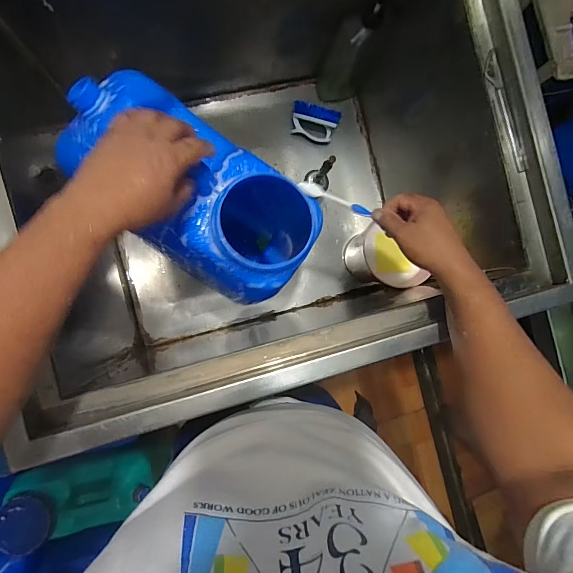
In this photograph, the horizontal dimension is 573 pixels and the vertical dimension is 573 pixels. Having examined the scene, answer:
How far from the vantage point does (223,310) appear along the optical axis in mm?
839

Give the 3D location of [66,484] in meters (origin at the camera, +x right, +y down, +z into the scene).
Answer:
(-0.546, 0.491, 0.901)

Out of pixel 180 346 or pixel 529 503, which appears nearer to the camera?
pixel 529 503

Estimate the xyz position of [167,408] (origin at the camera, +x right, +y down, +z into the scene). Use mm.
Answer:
(-131, 134, 401)

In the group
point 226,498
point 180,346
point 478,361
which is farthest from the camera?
point 180,346

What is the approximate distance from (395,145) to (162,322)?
0.70 m

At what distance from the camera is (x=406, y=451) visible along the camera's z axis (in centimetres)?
141.2

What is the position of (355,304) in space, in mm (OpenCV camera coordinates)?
(168, 45, 892)

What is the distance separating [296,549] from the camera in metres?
0.24

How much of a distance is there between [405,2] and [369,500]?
0.72 metres

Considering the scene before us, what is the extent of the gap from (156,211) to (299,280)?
55.1 centimetres

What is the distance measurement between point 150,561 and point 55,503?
0.91m

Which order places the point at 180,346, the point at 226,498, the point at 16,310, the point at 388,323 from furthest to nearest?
the point at 180,346 > the point at 388,323 > the point at 226,498 > the point at 16,310

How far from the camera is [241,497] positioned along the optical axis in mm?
286

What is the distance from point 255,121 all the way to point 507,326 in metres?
0.70

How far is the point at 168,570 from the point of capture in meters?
0.21

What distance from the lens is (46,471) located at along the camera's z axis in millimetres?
894

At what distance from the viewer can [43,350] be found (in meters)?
0.28

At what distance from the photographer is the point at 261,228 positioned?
2.549 feet

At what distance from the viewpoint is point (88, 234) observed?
0.29 metres

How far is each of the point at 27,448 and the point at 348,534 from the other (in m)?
0.36

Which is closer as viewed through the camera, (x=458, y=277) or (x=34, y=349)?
(x=34, y=349)
